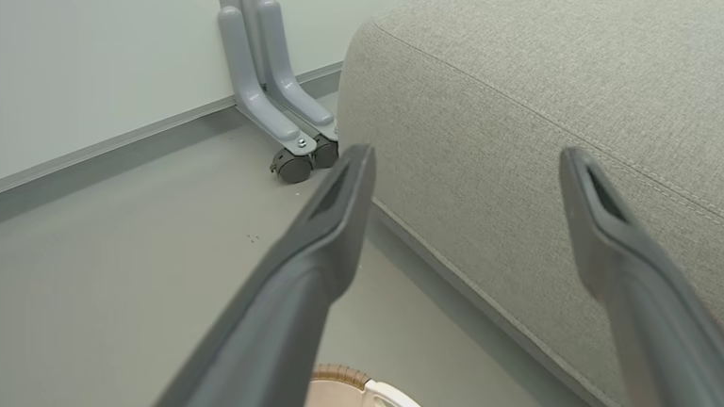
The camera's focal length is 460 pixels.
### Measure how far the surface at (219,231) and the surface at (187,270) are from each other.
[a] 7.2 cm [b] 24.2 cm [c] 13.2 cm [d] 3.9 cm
a

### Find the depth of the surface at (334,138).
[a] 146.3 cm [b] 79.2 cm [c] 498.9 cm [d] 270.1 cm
b

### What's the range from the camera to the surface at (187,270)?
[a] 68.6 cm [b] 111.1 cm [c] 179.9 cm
a

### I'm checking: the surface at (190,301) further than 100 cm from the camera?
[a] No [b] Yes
a

